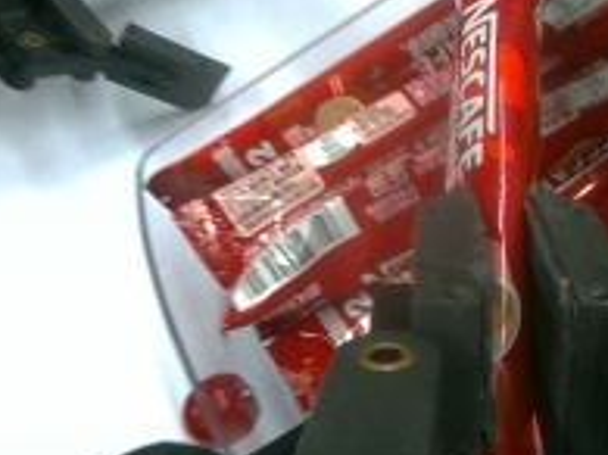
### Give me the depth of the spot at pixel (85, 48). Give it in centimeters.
About 24.3 centimeters.

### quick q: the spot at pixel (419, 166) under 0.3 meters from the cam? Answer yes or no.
Yes.

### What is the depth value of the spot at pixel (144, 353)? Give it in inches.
About 8.8 inches.

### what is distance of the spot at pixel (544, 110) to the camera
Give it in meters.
About 0.155 meters.

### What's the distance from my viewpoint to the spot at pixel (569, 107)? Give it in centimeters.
About 15.3 centimeters.

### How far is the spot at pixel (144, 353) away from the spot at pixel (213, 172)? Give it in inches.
About 2.9 inches.

